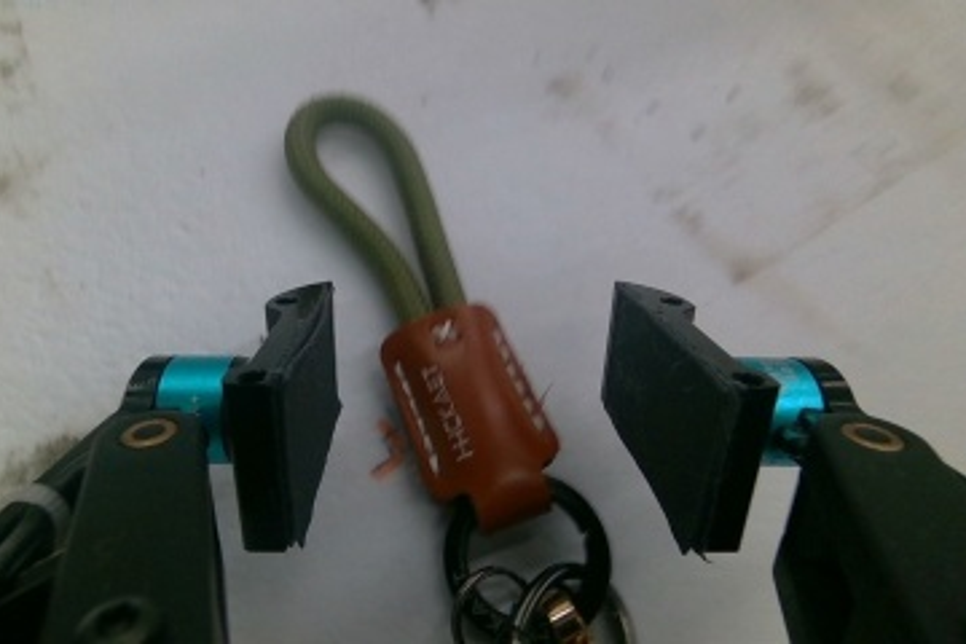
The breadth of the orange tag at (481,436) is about 2 centimeters.
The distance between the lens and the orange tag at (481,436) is 10 centimeters.
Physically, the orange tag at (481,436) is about 4 centimeters in length.
